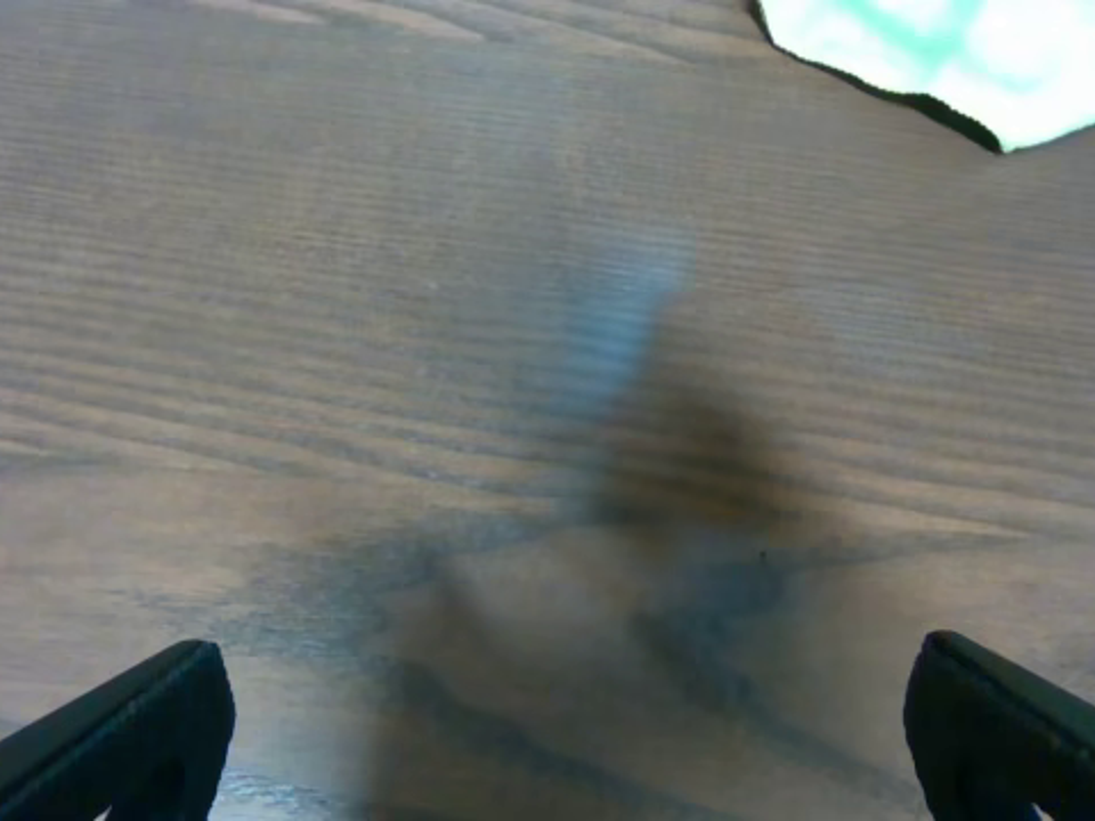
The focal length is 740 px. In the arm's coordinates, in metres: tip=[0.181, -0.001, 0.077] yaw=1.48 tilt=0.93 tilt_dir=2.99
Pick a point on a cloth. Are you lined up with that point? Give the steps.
Cloth: at (1039, 64)
Where the gripper would land, going straight down: (518, 726)
Gap right in the picture ≈ 0.194 m
Gap up in the picture ≈ 0.240 m
Picture right, in the arm's axes = (cos(yaw), sin(yaw)) = (cos(1.48), sin(1.48)) = (0.091, 0.996)
Picture up, in the arm's axes = (-sin(yaw), cos(yaw)) = (-0.996, 0.091)
Move = gap right × picture right + gap up × picture up = 0.194 × (0.091, 0.996) + 0.240 × (-0.996, 0.091) = (-0.221, 0.215) m
Goal = tip + move = (0.181, -0.001) + (-0.221, 0.215) = (-0.040, 0.214) m
Distance to move = √((-0.221)² + 0.215²) = 0.308 m
Lined up (within 0.02 m)? 0.308 ≥ 0.02, so no
